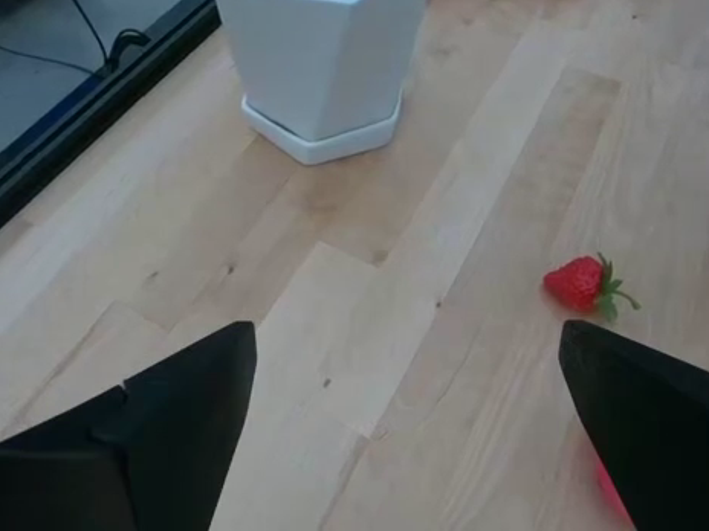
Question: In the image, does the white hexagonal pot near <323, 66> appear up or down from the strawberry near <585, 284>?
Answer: up

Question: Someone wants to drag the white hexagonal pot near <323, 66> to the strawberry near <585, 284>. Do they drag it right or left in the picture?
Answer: right

